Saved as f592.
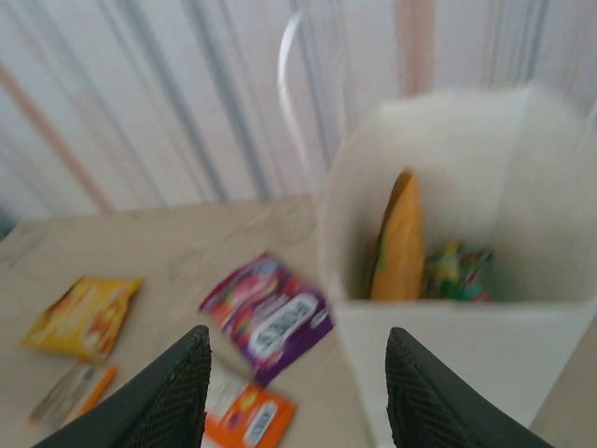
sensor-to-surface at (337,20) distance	453 mm.
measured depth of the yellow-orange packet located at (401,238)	292 mm.
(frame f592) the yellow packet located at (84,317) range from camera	547 mm.
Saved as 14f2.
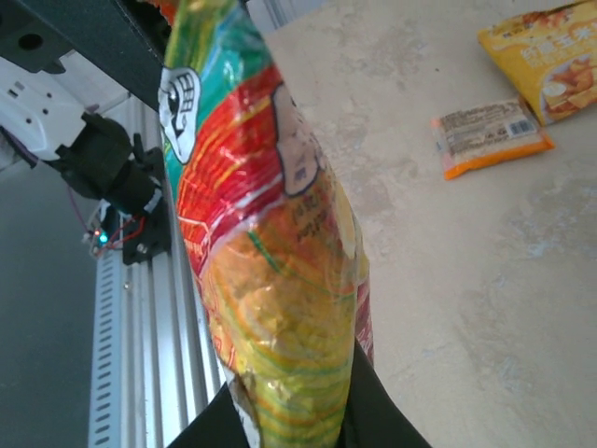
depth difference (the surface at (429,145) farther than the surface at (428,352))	102 mm.
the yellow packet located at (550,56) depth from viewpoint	388 mm.
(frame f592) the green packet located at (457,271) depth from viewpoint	369 mm.
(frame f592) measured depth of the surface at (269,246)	587 mm.
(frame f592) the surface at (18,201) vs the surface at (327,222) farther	The surface at (18,201).
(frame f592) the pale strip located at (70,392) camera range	466 mm.
